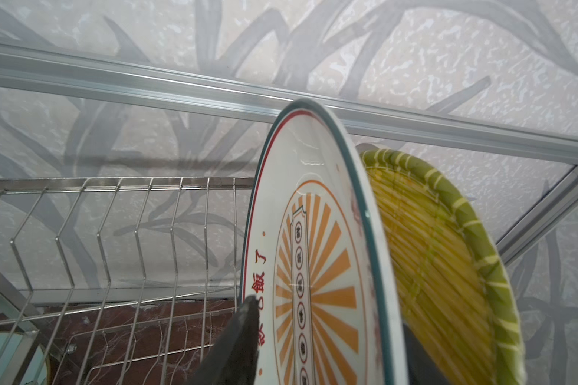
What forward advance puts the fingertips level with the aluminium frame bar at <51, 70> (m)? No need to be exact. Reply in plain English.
The approach depth from the fingertips to the aluminium frame bar at <51, 70> is about 0.17 m.

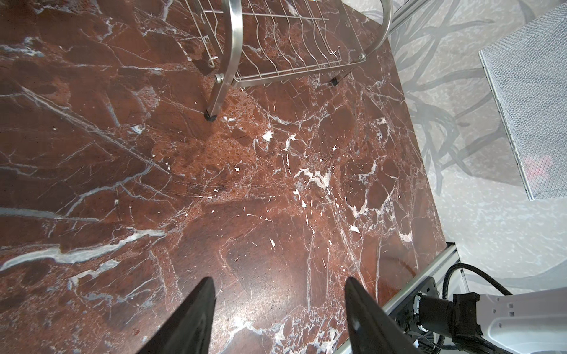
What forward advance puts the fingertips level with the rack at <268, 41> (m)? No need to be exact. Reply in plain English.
The approach depth from the fingertips to the rack at <268, 41> is about 0.38 m.

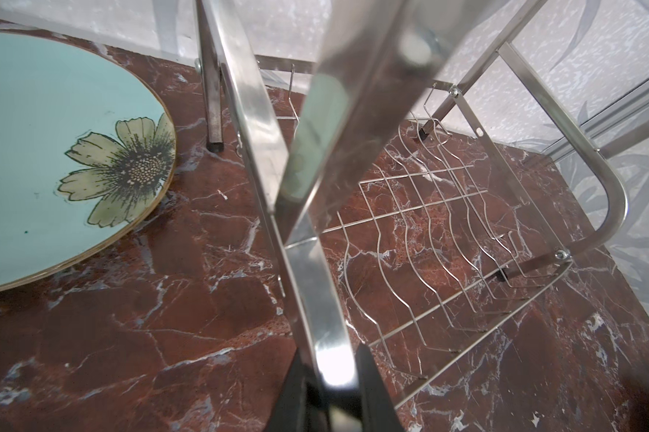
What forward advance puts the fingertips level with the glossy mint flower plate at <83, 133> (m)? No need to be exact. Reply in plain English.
The approach depth from the fingertips to the glossy mint flower plate at <83, 133> is about 0.15 m.

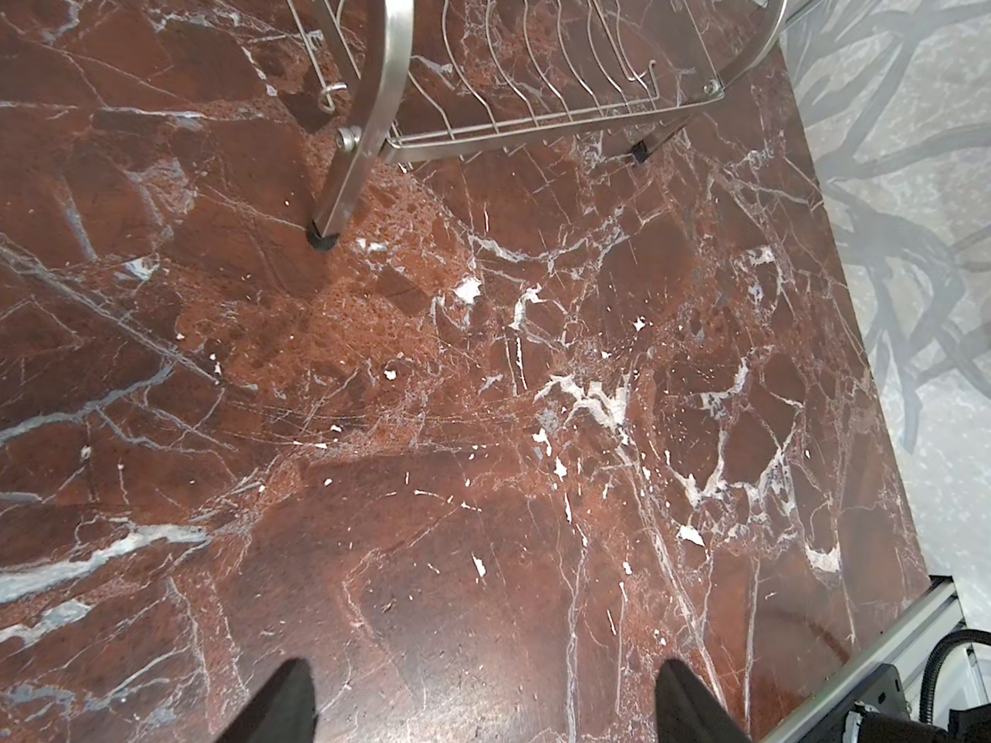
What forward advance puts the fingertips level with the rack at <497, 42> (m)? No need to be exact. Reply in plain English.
The approach depth from the fingertips to the rack at <497, 42> is about 0.40 m.

